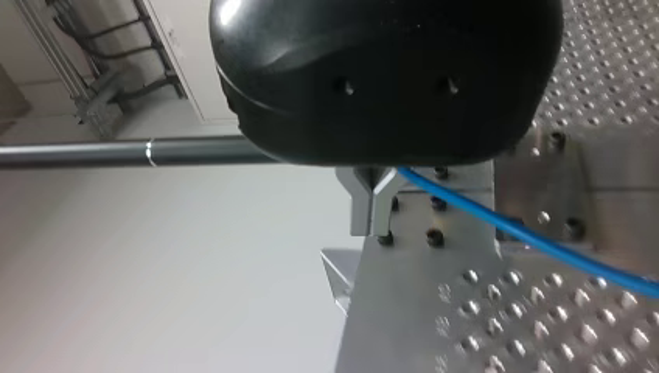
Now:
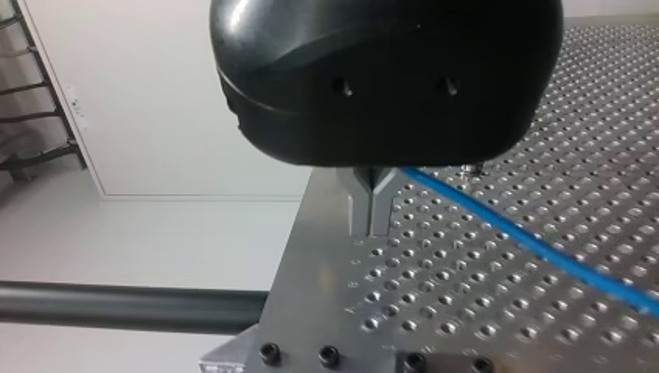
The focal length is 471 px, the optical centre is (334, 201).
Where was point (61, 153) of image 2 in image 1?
[160, 84]
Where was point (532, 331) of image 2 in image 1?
[599, 122]
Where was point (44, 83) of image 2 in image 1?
[140, 18]
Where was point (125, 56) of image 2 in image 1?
out of view
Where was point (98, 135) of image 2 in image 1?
[193, 63]
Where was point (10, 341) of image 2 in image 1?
[144, 242]
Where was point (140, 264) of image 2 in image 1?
[242, 177]
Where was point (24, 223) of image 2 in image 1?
hidden
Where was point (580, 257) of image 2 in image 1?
[644, 75]
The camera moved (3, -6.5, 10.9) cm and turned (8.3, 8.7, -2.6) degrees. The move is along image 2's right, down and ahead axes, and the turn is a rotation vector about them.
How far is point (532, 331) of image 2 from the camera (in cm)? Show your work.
Same point in image 1: (599, 122)
Lens distortion: small
Without the rotation = (599, 122) rotated by (-8.3, -8.7, 2.6) degrees = (511, 204)
Shift in y = 204 − 331 = -127 px
Pixels from centre = 204 − 201 = 3 px
Depth = (focal length × move down − pixels from centre × move ahead) / shift = (471 × (-6.5) − 3 × 10.9) / (-127) = (-3061.5 − 32.7) / (-127) = -3094.2 / (-127) = 24.4 cm
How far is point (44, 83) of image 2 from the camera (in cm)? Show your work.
Same point in image 1: (140, 18)
Lens distortion: small
Without the rotation = (140, 18) rotated by (-8.3, -8.7, 2.6) degrees = (69, 72)
Shift in x = 69 − 44 = 25 px
Pixels from centre = 69 − 334 = -265 px
Depth = (focal length × move right − pixels from centre × move ahead) / shift = (471 × 3 − (-265) × 10.9) / 25 = (1413 − (-2888.5)) / 25 = 4301.5 / 25 = 172.1 cm
